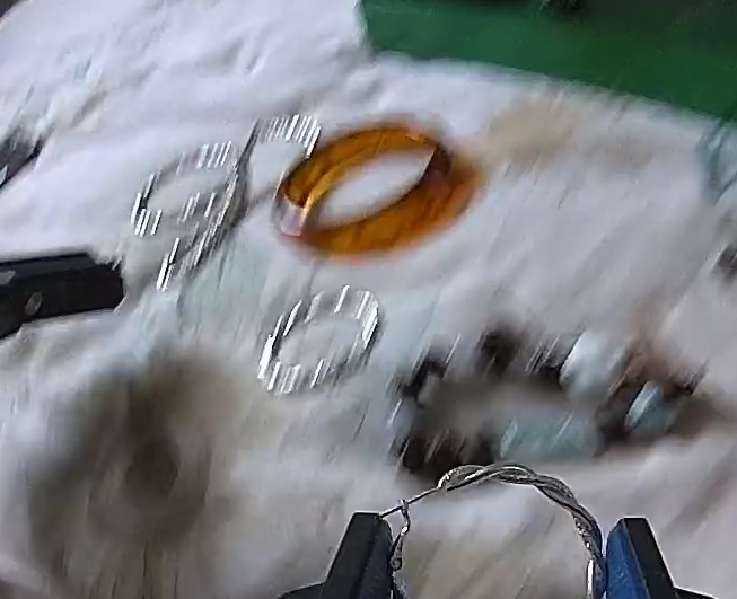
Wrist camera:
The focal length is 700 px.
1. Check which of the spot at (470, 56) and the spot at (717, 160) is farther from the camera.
The spot at (470, 56)
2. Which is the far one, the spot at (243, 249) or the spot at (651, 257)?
The spot at (243, 249)
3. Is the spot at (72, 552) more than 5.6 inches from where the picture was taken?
Yes
